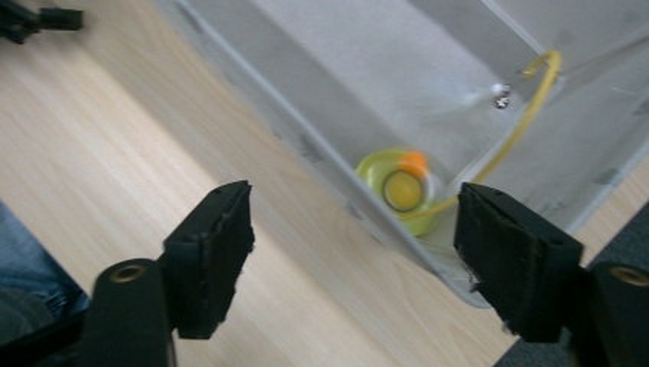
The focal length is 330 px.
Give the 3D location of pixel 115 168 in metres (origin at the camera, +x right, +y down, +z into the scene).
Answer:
(-0.230, -0.016, 0.365)

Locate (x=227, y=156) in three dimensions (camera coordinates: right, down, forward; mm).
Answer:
(-105, -29, 363)

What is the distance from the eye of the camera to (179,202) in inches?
14.20

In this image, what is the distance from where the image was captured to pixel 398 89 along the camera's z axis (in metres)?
0.36

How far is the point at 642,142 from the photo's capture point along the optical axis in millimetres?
166

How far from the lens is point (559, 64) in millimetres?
350

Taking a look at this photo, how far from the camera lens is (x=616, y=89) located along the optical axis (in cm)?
23.8

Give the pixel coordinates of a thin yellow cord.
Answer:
(527, 115)

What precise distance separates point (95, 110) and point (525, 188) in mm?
430

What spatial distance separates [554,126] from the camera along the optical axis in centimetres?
28.1

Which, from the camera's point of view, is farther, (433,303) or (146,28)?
(146,28)

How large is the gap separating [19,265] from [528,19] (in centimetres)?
63.1

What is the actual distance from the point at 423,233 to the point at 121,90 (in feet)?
1.19

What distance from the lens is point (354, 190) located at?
178mm

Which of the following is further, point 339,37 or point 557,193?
point 339,37

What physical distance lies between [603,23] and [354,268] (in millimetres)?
320

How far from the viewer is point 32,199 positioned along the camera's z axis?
0.36 m
